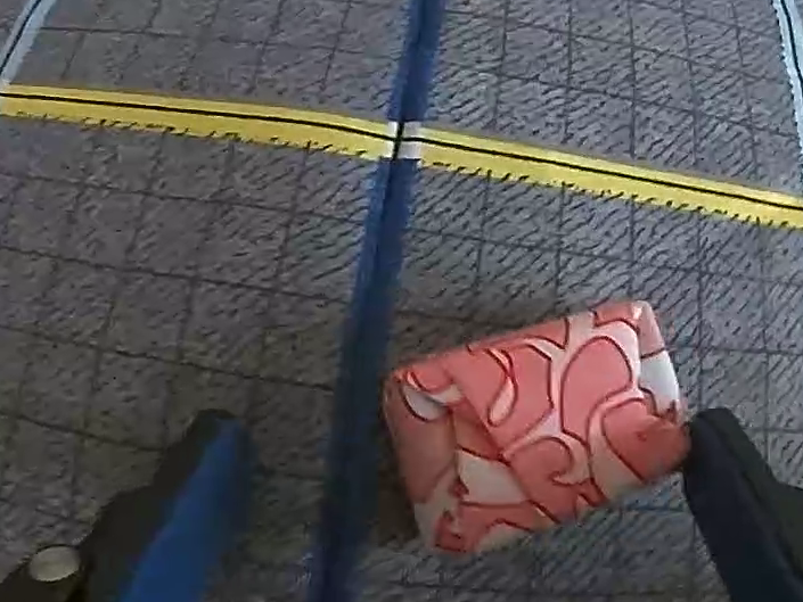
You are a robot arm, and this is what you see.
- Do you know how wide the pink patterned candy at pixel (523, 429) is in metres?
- 0.031 m
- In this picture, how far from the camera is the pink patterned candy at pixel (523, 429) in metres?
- 0.103 m
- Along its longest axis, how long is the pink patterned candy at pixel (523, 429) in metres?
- 0.047 m
